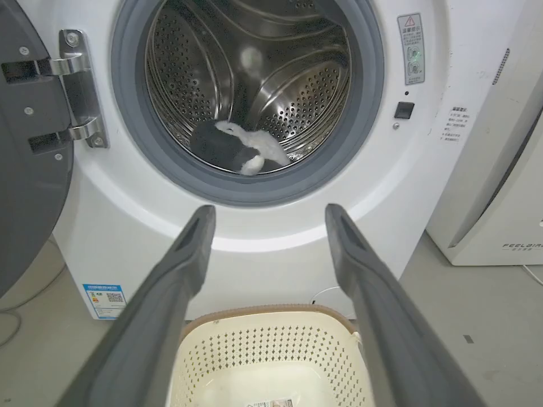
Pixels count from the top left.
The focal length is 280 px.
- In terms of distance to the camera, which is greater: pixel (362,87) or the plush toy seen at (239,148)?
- The plush toy seen at (239,148)
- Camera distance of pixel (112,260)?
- 46.9 cm
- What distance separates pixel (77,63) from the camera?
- 30.5 cm
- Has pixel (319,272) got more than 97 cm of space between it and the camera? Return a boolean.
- False
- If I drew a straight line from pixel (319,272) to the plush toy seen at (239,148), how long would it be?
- 27.0 cm
